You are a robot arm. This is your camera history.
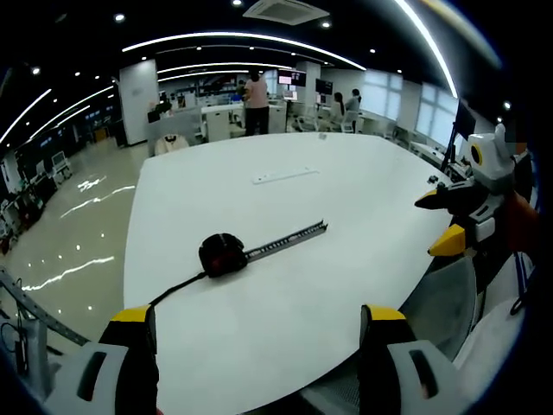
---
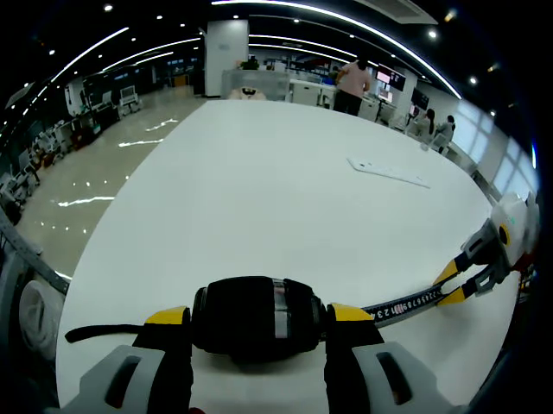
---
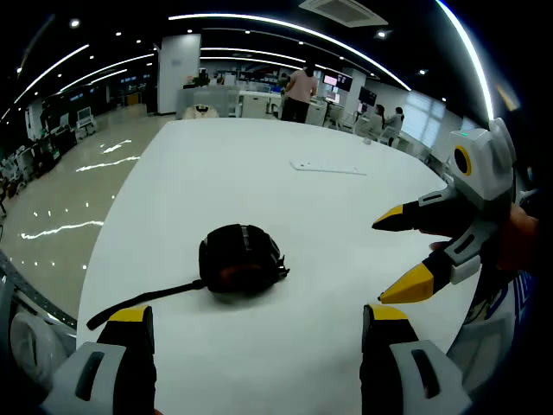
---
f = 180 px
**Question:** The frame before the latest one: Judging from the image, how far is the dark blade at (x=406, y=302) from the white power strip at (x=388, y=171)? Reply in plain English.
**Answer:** About 14 inches, straight-line.

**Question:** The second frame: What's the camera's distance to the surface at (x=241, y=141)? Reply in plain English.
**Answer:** About 15 inches from the camera.

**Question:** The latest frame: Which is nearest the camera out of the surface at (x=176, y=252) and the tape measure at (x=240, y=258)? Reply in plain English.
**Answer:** The closer one is the tape measure at (x=240, y=258).

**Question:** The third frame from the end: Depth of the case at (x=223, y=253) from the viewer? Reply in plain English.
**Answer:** 13 inches or so.

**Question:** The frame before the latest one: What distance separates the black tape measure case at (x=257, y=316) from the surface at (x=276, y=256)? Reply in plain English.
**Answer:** Just about 5 inches.

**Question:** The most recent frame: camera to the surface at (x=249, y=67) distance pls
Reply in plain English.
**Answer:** 171 inches or so.

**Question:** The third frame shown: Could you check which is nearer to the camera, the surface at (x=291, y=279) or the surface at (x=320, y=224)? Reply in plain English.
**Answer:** The surface at (x=291, y=279), it seems.

